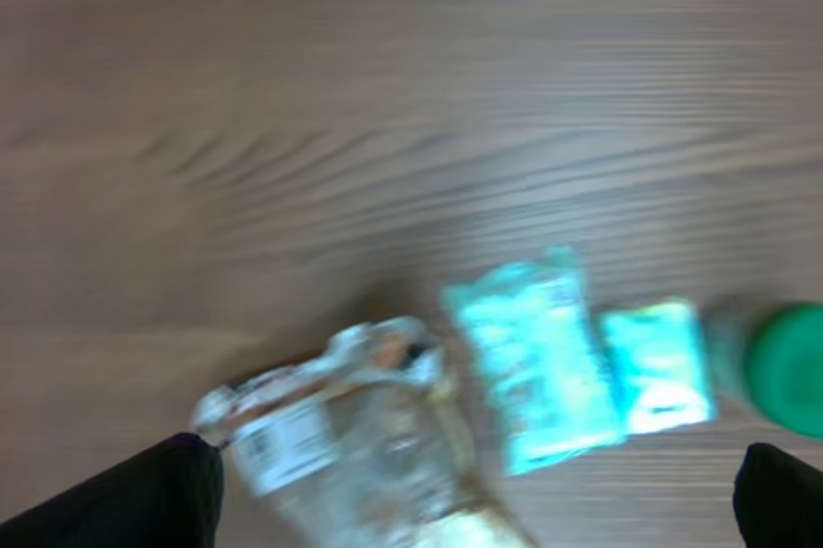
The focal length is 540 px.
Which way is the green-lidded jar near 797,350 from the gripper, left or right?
Right, judging by the image.
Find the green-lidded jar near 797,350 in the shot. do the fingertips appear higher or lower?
The fingertips are lower in the shot.
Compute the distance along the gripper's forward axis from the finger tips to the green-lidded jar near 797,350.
Estimated 14.7 cm.
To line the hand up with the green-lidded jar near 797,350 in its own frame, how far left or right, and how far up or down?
The gripper should go 15.5 cm right and 7.4 cm down.
